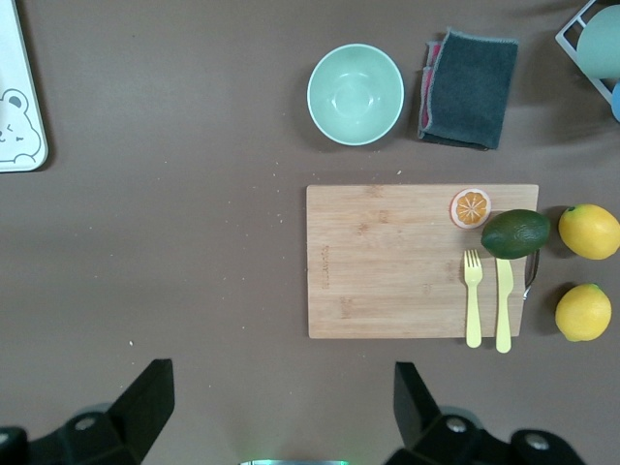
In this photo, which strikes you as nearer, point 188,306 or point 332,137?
point 332,137

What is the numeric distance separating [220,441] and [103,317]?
29.4 cm

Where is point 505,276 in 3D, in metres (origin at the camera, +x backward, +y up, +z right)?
(-0.553, -0.063, 0.286)

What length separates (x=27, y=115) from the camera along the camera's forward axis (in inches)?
20.62

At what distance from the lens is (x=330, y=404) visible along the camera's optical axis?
63.1 cm

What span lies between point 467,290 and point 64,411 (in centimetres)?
70.3

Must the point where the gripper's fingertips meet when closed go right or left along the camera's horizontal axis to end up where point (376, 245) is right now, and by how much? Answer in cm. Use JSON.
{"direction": "right", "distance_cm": 10.4}

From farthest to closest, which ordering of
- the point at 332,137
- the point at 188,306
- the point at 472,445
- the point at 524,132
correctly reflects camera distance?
the point at 188,306 → the point at 524,132 → the point at 332,137 → the point at 472,445

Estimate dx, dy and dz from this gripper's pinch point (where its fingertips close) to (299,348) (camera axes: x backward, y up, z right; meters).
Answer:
(-0.443, -0.125, -0.010)

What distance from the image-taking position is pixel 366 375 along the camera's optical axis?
2.020 ft

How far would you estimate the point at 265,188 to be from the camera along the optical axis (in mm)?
547

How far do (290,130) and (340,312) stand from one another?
28.1 cm

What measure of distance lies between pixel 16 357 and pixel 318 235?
1.783ft

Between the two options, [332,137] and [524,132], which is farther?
[524,132]

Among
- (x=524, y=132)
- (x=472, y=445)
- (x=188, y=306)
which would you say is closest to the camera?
(x=472, y=445)

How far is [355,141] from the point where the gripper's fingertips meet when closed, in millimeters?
375

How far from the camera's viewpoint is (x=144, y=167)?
54.3 cm

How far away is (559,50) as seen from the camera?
49.7 centimetres

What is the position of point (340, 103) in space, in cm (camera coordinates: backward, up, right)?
(-50.6, 17.7, 3.8)

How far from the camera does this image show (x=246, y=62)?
1.665 feet

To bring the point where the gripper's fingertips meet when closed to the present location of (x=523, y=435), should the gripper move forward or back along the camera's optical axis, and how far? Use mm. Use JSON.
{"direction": "back", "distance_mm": 65}

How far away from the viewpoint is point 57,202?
55.6 cm

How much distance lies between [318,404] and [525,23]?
644mm

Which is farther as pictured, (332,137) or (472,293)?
(472,293)

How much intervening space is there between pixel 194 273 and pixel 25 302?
280 millimetres

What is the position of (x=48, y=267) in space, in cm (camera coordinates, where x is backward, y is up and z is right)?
(-57.9, -5.3, -41.1)

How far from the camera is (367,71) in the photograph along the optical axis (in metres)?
0.481
